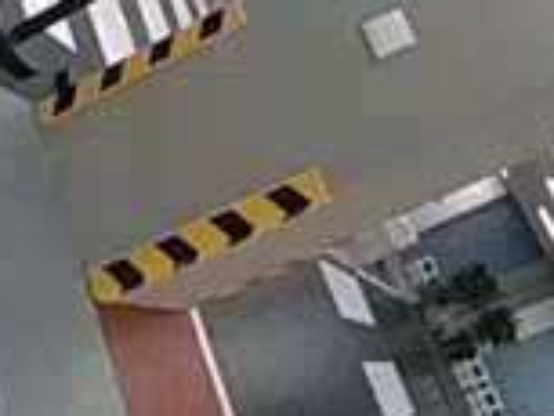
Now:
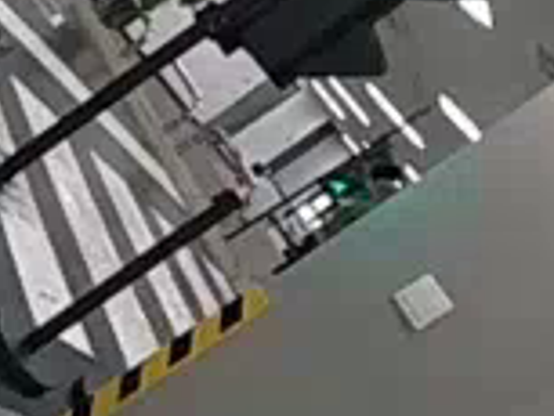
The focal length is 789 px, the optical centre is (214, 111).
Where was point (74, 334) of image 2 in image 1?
[60, 29]
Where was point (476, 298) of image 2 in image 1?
[438, 37]
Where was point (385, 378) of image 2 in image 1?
[344, 95]
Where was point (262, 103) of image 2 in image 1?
out of view
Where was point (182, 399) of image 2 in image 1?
[159, 97]
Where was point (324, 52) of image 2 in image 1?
out of view
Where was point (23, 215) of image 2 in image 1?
out of view
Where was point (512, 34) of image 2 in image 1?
out of view
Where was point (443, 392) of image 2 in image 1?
[393, 113]
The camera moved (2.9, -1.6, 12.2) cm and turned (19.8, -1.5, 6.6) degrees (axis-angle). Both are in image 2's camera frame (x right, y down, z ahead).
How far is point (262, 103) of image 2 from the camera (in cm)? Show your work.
Same point in image 1: out of view, so can't triangulate
Depth: about 986.0 cm
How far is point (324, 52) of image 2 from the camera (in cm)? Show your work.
Same point in image 1: out of view, so can't triangulate
Depth: about 204.9 cm
